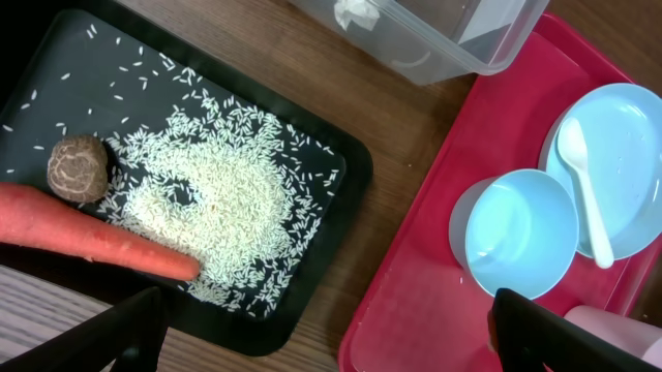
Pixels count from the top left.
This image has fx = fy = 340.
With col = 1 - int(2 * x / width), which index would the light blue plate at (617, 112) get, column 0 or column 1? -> Column 0.
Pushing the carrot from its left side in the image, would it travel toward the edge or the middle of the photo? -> The middle.
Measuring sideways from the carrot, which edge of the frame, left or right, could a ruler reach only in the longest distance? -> Right.
